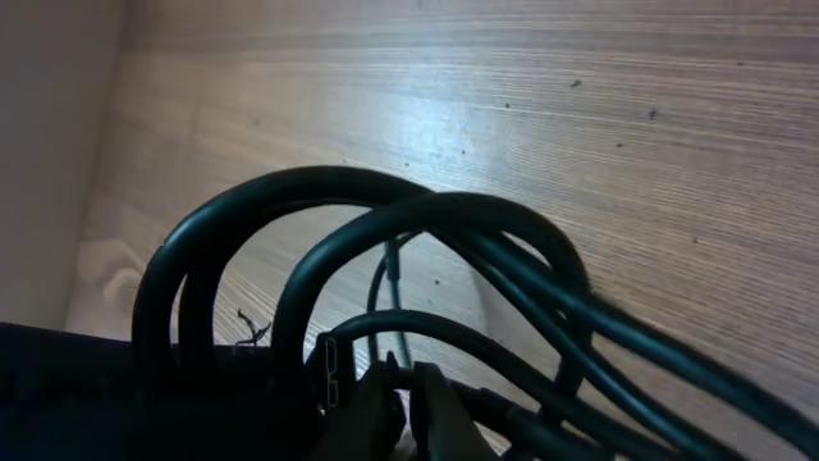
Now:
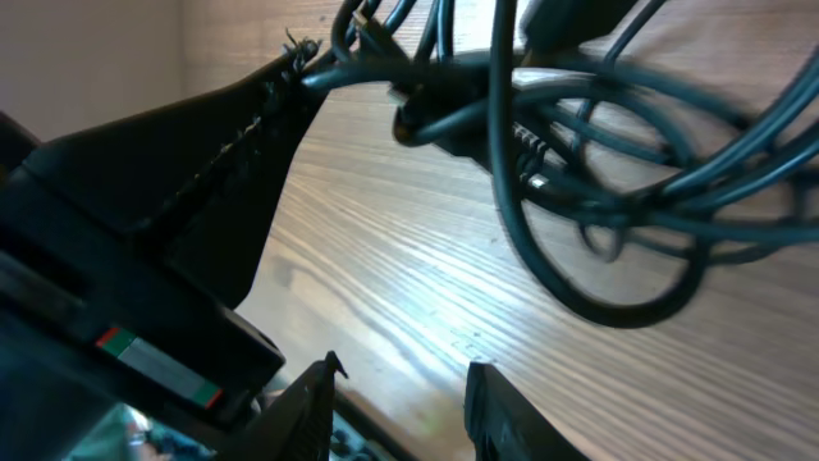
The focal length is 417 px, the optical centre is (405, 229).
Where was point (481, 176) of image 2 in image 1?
hidden
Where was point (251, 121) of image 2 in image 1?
moved
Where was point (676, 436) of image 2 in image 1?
out of view
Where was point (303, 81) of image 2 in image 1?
moved
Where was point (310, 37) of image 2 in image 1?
[242, 133]
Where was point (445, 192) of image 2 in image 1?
[341, 295]
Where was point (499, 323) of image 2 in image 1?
hidden
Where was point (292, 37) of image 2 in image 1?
[225, 128]
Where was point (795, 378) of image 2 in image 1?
out of view
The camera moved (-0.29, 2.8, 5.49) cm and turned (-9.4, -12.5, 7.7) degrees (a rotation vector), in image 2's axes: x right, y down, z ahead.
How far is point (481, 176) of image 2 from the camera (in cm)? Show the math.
Same point in image 1: hidden, so can't triangulate
Depth ≈ 30.4 cm
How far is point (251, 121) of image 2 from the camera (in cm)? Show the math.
Same point in image 1: it moved, so can't triangulate
Depth ≈ 10.8 cm
